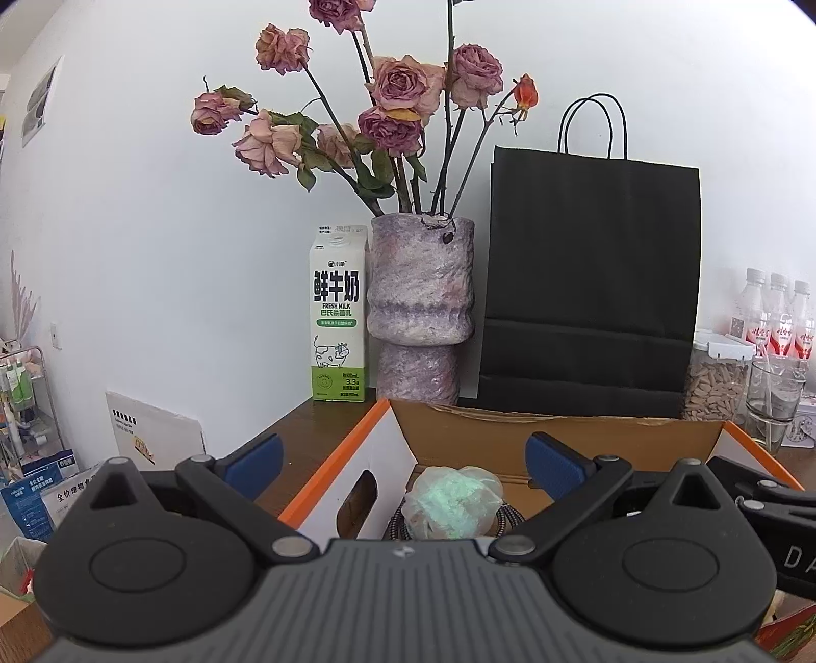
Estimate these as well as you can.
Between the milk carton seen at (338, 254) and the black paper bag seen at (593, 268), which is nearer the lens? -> The black paper bag is in front.
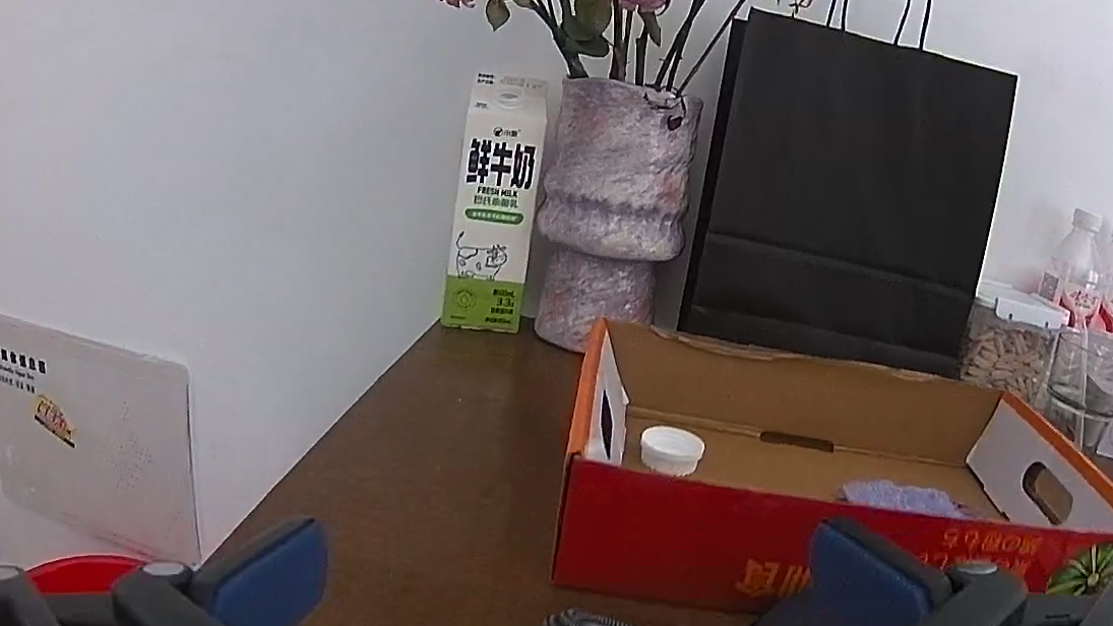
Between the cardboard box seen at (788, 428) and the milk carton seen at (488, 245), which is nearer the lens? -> The cardboard box is in front.
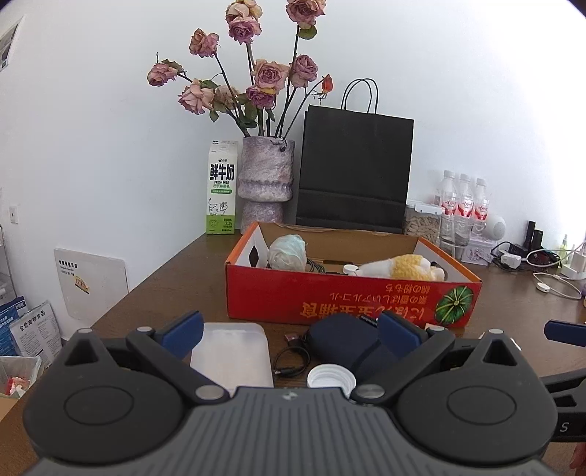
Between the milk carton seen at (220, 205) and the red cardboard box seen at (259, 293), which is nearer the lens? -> The red cardboard box is in front.
